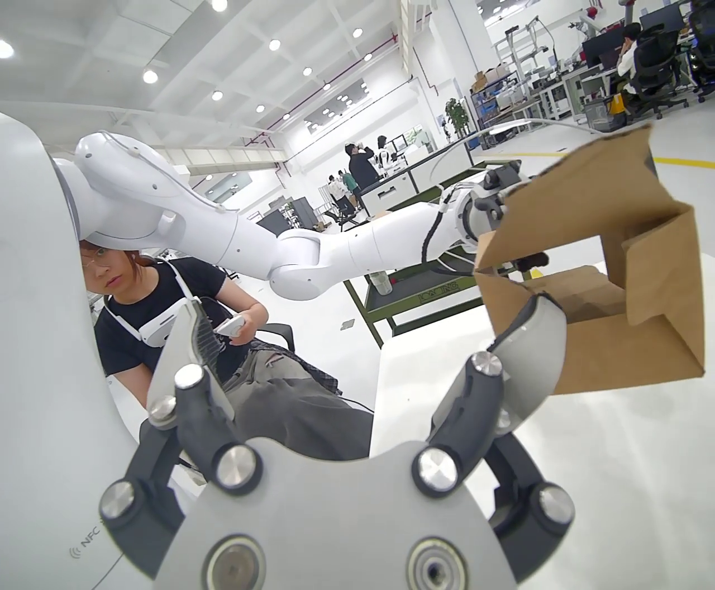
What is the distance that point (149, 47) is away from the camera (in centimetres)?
341.4

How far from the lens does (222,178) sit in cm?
585.8

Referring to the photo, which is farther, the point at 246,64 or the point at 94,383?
the point at 246,64

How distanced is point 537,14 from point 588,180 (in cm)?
720.3

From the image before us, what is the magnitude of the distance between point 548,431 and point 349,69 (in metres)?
7.328

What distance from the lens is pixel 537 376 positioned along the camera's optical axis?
0.249 ft

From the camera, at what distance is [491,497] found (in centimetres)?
28.4

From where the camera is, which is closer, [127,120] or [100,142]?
[100,142]

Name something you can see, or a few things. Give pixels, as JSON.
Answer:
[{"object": "carton", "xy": [614, 347]}]

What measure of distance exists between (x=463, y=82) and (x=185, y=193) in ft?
20.699

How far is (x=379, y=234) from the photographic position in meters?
0.385

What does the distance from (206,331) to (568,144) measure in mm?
4565

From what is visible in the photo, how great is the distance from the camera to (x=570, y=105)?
377.3cm

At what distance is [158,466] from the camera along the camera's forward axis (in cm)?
6.9

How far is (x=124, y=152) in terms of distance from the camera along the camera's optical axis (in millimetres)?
305

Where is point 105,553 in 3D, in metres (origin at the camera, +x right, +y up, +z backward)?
(-0.214, -0.241, -0.214)

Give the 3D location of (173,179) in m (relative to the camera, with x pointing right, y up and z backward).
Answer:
(-0.221, 0.140, -0.340)

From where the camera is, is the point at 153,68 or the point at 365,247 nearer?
the point at 365,247
